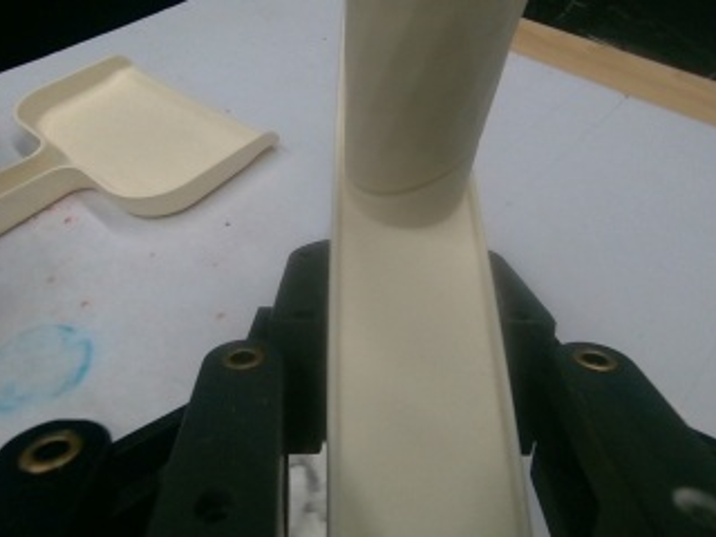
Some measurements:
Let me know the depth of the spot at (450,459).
0.068 m
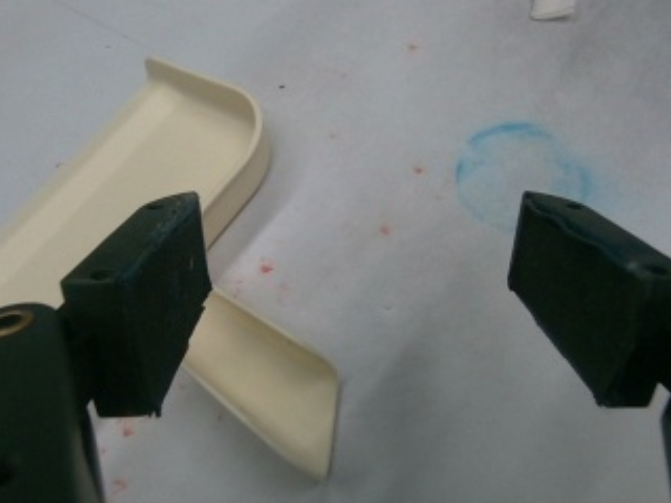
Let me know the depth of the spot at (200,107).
0.212 m
